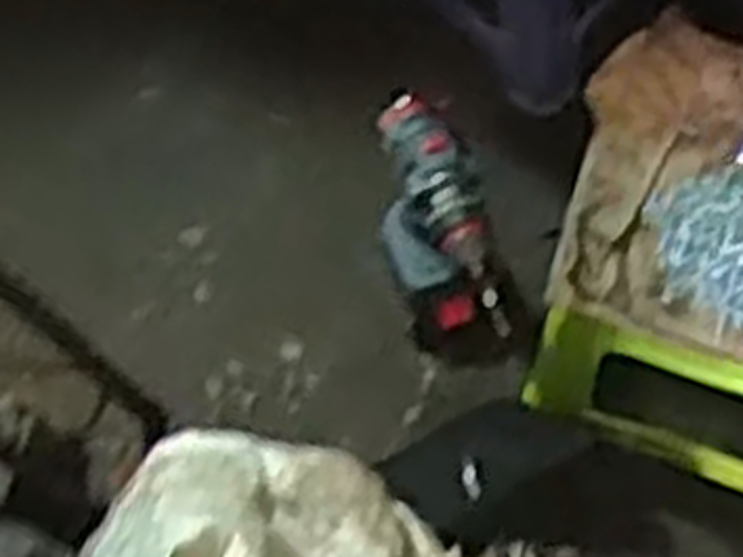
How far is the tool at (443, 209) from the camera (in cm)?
131.3
